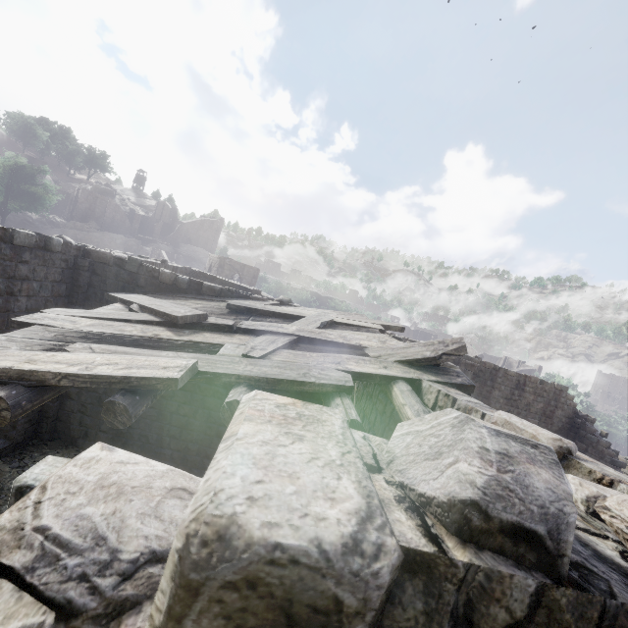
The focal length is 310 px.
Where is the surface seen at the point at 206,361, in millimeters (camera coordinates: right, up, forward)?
(-1678, -743, 4902)

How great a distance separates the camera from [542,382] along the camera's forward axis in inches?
860

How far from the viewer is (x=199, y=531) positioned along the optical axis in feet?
1.90

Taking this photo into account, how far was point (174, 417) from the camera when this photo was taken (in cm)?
1050

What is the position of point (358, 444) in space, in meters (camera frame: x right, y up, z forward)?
(0.17, -0.49, 1.17)

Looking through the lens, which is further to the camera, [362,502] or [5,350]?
[5,350]

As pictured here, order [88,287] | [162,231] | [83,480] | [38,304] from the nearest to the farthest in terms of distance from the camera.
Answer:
[83,480] < [38,304] < [88,287] < [162,231]

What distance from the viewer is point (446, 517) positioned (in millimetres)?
831

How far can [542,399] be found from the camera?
22031 millimetres

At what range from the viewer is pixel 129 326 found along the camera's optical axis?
6.27 metres

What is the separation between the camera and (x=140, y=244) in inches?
2665

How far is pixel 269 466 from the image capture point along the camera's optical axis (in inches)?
31.4

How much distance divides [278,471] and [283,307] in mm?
9117

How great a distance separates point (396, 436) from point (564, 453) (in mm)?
2545

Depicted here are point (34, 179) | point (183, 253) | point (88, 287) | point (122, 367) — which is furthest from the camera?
point (183, 253)

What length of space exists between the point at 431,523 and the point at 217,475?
581 millimetres

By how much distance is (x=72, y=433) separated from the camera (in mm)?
10406

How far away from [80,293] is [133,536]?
36.9 feet

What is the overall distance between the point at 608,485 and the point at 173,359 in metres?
4.71

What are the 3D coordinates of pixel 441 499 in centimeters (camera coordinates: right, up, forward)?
(34, -50, 84)

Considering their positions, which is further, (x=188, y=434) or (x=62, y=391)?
(x=188, y=434)

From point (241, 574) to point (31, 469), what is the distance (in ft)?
3.36

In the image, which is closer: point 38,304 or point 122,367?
point 122,367
